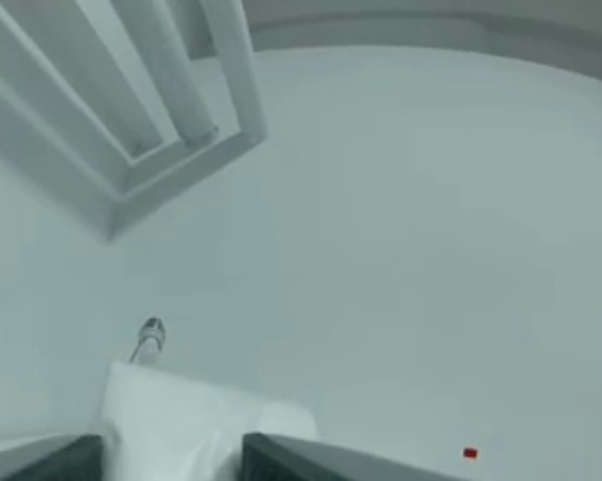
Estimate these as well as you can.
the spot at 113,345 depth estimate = 88.3 centimeters
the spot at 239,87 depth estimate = 97.0 centimeters
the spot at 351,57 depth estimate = 135.3 centimeters
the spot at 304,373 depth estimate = 86.2 centimeters
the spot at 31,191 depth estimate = 68.0 centimeters
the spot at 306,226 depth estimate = 104.0 centimeters
